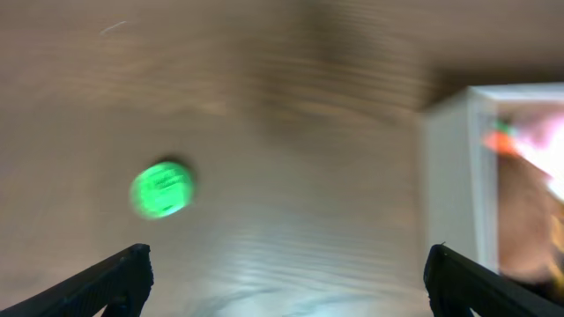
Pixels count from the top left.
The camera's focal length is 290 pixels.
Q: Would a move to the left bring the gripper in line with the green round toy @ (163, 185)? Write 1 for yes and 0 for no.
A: 1
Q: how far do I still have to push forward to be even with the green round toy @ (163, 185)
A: Approximately 0.173 m.
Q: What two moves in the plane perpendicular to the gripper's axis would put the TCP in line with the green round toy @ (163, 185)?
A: 0.120 m to the left / 0.077 m down.
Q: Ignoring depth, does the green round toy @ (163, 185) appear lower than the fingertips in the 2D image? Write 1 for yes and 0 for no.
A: 0.
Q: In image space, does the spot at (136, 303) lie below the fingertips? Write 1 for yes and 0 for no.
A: 1.
